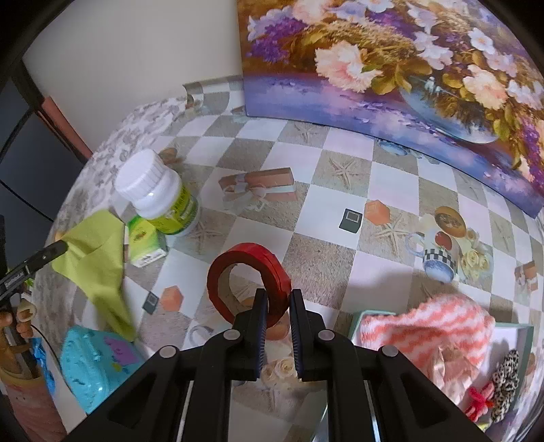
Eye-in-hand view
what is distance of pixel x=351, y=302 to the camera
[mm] I'd say 178 mm.
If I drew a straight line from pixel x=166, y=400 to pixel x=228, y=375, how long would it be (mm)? That's roughly 25 mm.
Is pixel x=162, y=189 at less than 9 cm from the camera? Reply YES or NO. NO.
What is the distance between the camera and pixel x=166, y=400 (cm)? About 4.4 cm from the camera.
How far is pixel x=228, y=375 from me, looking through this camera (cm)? 6.2 cm or so.
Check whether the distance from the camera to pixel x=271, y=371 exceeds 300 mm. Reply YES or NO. NO.
